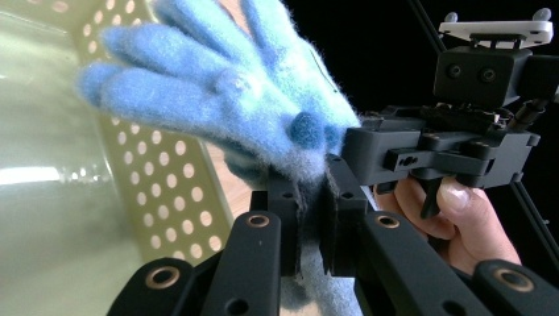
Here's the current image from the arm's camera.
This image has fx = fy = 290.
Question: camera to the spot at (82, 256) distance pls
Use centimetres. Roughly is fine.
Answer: 17 cm

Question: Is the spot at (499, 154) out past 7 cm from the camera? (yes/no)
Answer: Yes

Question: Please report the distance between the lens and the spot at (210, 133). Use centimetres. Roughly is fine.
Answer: 8 cm

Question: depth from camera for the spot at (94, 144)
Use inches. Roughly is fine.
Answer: 8 in

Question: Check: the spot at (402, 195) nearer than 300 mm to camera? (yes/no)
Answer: Yes

